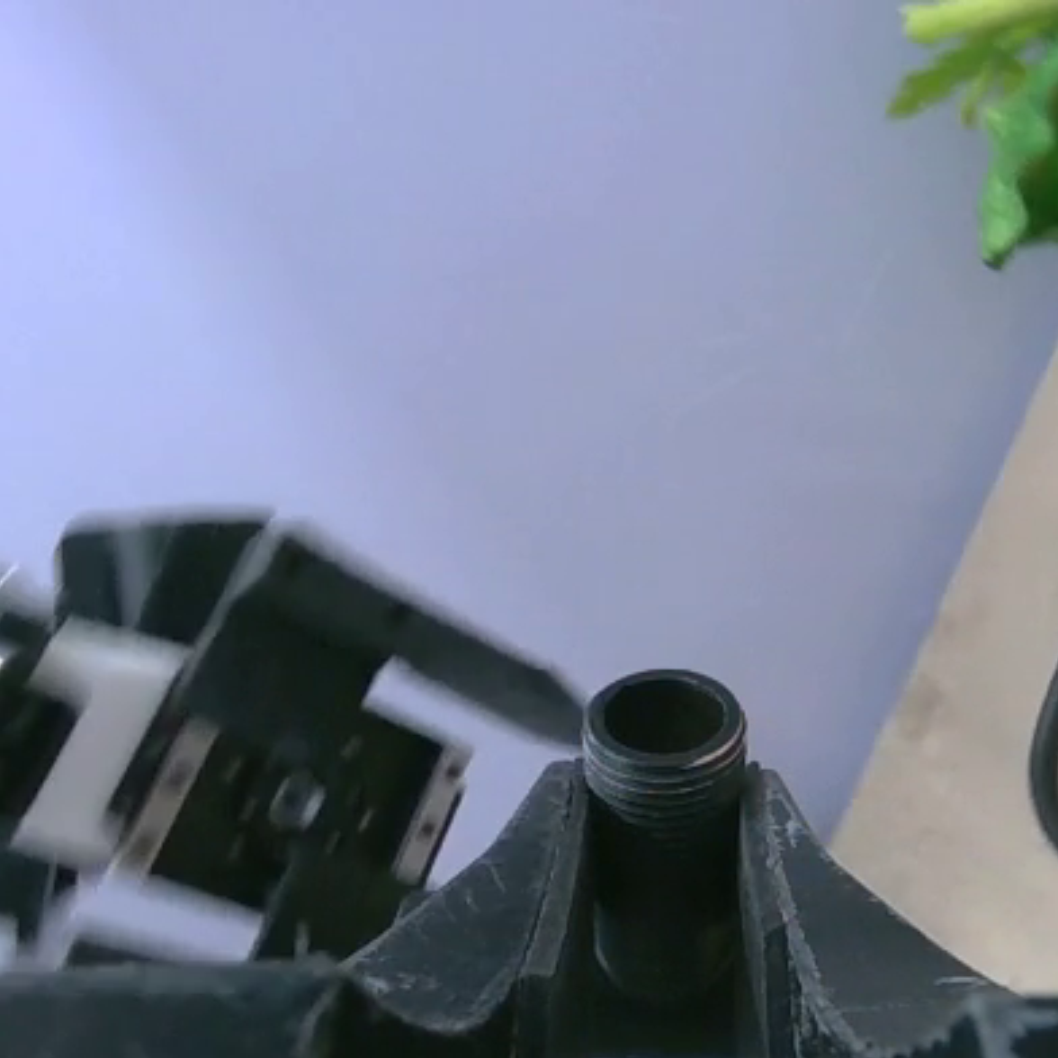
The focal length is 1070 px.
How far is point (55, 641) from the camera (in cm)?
27.9
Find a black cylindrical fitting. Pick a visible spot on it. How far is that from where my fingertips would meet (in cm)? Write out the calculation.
Where the fingertips would meet: pixel (669, 792), depth: about 14.9 cm
Black cylindrical fitting: pixel (667, 730), depth: about 13.0 cm
Forward = object depth - fingertip depth = 13.0 - 14.9 = -1.9 cm
Right of the fingertips: about 0.0 cm
Down from the fingertips: about -1.0 cm
Straight-line distance = sqrt(forward^2 + right^2 + down^2) = sqrt((-1.9)^2 + 0.0^2 + (-1.0)^2) = 2.1 cm
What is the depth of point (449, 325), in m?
0.620
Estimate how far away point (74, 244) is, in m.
0.562
